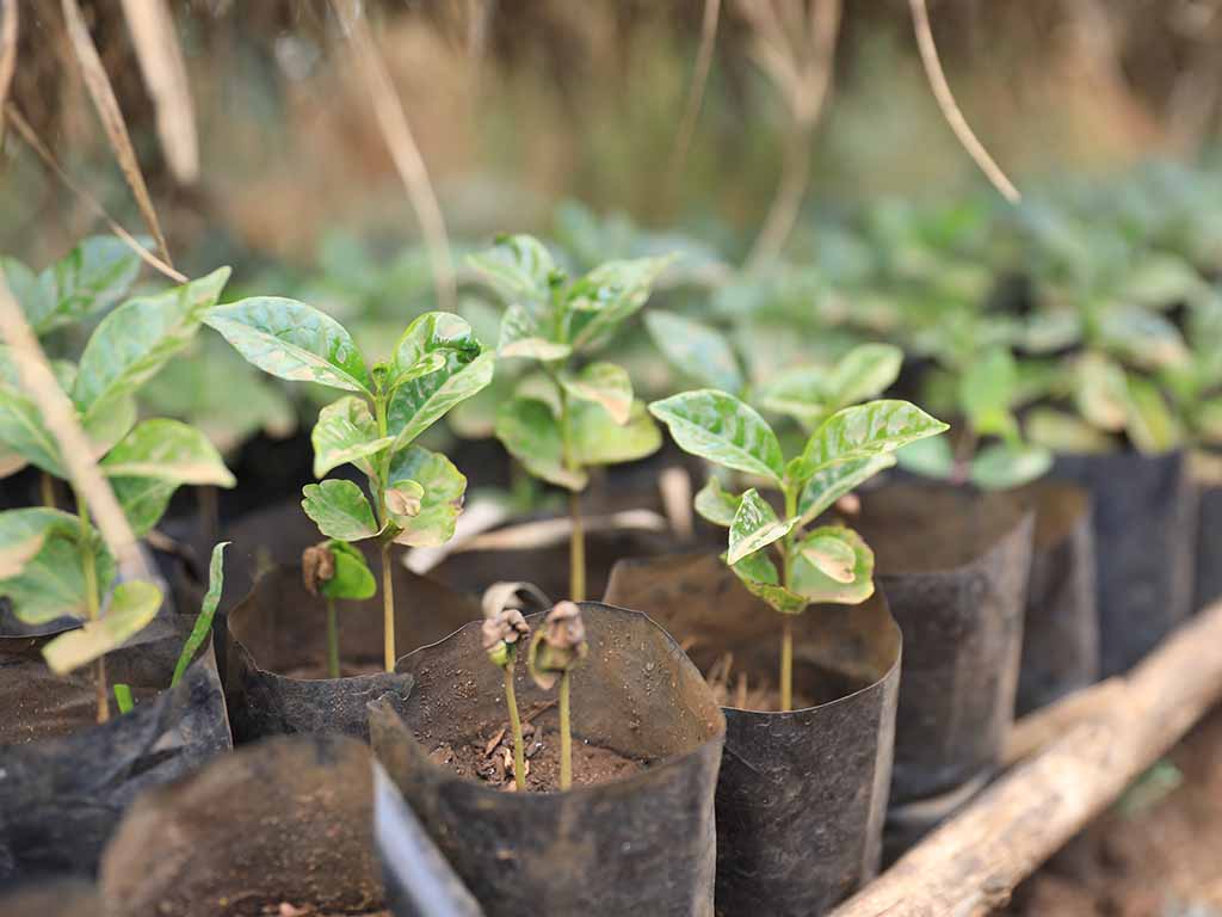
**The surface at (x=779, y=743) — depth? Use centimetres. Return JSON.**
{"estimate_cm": 57.2}

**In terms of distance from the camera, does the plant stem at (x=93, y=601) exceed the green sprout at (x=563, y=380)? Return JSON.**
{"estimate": false}

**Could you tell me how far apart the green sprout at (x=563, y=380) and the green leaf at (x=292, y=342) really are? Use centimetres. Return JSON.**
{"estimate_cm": 11.9}

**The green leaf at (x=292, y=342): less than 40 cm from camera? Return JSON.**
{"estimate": false}

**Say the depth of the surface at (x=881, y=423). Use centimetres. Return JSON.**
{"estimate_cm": 57.3}

